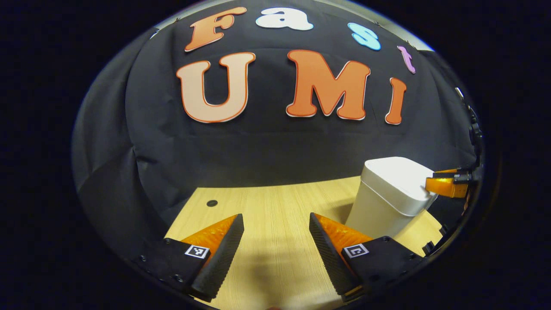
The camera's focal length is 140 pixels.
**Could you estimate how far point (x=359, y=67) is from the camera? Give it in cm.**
38.0 centimeters

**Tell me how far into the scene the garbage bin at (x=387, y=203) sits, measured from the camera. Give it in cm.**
20.1 centimeters

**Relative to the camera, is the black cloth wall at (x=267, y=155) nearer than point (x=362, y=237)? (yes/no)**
no

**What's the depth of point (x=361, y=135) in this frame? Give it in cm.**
55.9 centimeters

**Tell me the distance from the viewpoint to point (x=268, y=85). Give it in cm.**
41.5 centimeters

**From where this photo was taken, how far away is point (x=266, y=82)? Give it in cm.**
40.8 centimeters

